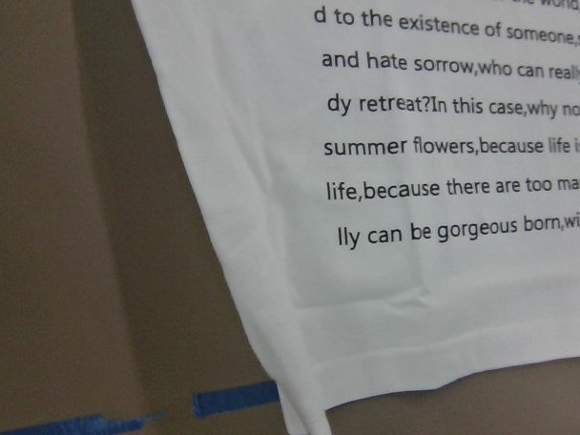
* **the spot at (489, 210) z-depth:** 0.243 m
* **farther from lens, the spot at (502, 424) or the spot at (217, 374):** The spot at (502, 424)
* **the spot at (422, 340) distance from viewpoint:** 0.223 m
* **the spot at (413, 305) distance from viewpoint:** 0.224 m
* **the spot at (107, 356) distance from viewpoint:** 0.183 m
